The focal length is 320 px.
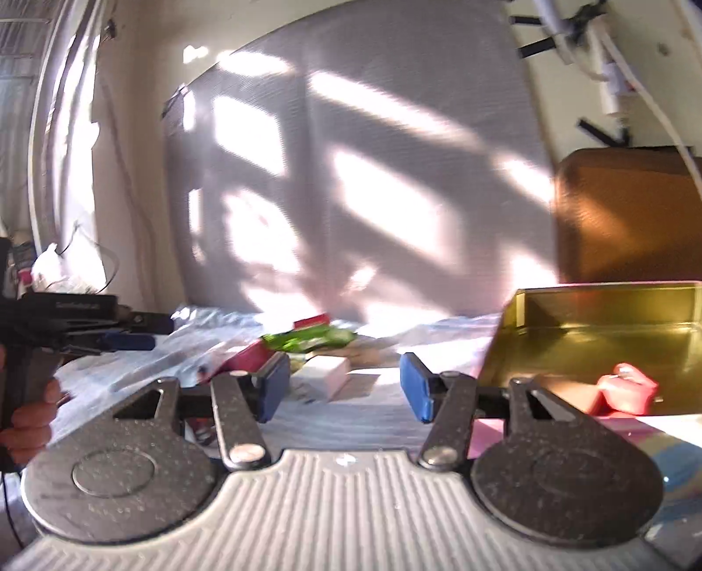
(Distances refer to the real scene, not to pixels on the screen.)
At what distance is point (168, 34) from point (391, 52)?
0.660 meters

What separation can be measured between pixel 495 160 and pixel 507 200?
0.193 ft

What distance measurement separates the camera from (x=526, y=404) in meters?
0.071

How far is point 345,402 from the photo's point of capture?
0.328 m

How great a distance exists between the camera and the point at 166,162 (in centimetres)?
68.2

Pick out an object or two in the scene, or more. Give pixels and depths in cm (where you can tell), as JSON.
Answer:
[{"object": "pink tin", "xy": [606, 334], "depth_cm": 33.5}, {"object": "white block", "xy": [327, 371], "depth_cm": 35.0}, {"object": "green packet", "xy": [307, 339], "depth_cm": 38.7}, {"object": "brown woven cushion", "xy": [632, 220]}, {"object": "magenta box", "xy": [246, 358], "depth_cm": 37.0}]

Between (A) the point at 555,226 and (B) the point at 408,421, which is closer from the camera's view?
(B) the point at 408,421

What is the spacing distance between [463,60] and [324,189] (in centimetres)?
30.9

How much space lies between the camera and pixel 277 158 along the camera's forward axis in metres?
0.551

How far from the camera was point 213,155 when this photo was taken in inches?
24.19

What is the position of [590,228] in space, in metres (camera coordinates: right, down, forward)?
(0.334, -0.072, 0.345)

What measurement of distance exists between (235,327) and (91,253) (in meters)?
0.493

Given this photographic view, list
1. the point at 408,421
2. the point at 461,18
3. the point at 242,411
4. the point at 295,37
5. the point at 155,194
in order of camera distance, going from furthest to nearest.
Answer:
the point at 155,194 → the point at 295,37 → the point at 461,18 → the point at 408,421 → the point at 242,411

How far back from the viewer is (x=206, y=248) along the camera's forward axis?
679mm

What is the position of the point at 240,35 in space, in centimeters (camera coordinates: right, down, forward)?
(-21.2, -51.3, 51.5)

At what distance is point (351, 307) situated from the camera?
1.844 feet

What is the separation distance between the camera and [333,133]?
49.3 cm

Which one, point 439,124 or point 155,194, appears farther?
point 155,194
